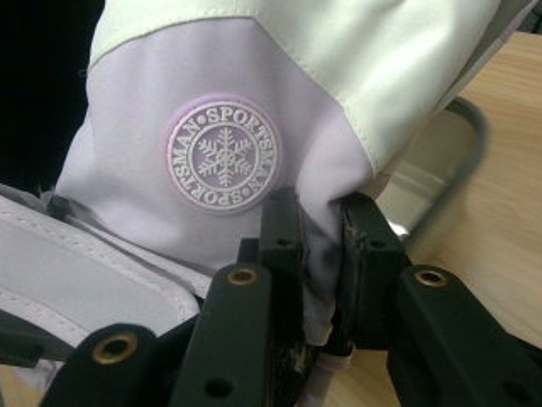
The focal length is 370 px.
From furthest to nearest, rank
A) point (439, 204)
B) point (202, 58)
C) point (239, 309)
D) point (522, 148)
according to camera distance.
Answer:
point (522, 148)
point (439, 204)
point (202, 58)
point (239, 309)

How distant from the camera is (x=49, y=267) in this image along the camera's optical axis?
0.096 metres

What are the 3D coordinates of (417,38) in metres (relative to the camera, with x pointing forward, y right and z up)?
(0.082, 0.033, 0.037)

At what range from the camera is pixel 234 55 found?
8.3 centimetres

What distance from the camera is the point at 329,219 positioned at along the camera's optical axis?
3.70 inches

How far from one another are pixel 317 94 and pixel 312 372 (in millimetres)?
71

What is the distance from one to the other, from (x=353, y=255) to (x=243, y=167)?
3.4cm

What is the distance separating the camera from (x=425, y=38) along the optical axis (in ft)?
0.268

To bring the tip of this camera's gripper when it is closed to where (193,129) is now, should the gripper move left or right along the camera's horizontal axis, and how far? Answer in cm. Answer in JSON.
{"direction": "left", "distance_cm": 3.0}

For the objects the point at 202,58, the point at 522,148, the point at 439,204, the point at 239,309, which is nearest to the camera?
the point at 239,309

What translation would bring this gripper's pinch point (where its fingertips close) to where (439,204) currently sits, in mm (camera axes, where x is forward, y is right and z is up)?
(93, 84, 6)

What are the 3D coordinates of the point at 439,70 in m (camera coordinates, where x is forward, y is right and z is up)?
(0.083, 0.039, 0.030)

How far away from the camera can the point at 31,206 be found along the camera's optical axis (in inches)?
3.98

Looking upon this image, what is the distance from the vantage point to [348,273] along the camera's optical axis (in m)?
0.086

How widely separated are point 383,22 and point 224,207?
2.29 inches

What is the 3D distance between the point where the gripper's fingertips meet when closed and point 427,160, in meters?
0.222

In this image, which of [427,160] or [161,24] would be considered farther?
[427,160]

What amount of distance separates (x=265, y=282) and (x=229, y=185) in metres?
0.033

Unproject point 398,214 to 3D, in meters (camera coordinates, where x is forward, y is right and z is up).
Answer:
(0.304, 0.106, -0.009)

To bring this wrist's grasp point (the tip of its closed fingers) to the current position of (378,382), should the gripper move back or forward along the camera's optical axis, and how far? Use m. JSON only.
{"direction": "forward", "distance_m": 0.132}

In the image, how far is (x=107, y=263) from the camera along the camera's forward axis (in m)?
0.096

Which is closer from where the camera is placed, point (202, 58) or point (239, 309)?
point (239, 309)

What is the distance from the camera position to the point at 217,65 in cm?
8.3

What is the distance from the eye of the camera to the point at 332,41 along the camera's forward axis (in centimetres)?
8.4

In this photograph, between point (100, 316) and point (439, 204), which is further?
point (439, 204)

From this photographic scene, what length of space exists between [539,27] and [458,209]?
1.222 m

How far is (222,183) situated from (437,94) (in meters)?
0.056
